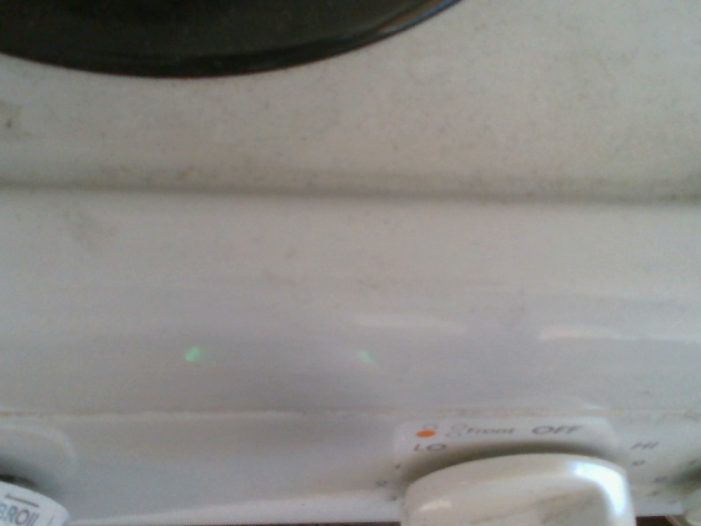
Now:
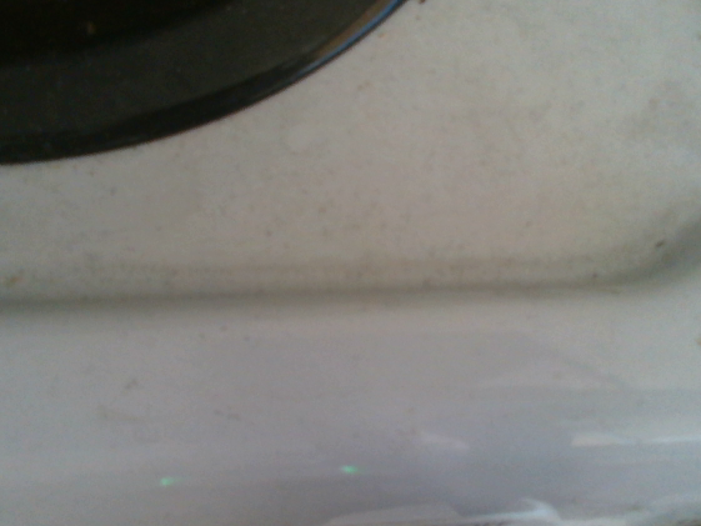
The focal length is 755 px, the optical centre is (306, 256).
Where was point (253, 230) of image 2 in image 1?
[382, 144]
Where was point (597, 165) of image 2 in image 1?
[677, 105]
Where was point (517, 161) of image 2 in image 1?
[609, 98]
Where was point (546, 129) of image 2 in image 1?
[634, 72]
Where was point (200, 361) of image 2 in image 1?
[348, 239]
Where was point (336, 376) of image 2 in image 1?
[461, 258]
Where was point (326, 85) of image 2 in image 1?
[448, 25]
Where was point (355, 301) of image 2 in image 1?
[474, 201]
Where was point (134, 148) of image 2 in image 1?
[285, 70]
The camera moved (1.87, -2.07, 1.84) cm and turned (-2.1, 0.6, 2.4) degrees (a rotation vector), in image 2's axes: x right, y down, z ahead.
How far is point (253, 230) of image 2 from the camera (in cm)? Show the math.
Match in image 1: (382, 144)
Lens distortion: small
Without the rotation = (382, 144) rotated by (2.1, -0.6, -2.4) degrees = (369, 113)
Parallax in y = 113 − 230 = -117 px
Pixels from centre = 113 − 256 = -143 px
Depth = (focal length × move down − pixels from centre × move ahead) ÷ parallax = (755 × (-2.07) − (-143) × 1.84) ÷ (-117) = (-1562.85 − (-263.12)) ÷ (-117) = -1299.73 ÷ (-117) = 11.1 cm
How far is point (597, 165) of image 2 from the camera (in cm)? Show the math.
Match in image 1: (677, 105)
Lens distortion: small
Without the rotation = (677, 105) rotated by (2.1, -0.6, -2.4) degrees = (663, 61)
Parallax in y = 61 − 165 = -104 px
Pixels from centre = 61 − 256 = -195 px
Depth = (focal length × move down − pixels from centre × move ahead) ÷ parallax = (755 × (-2.07) − (-195) × 1.84) ÷ (-104) = (-1562.85 − (-358.8)) ÷ (-104) = -1204.05 ÷ (-104) = 11.6 cm
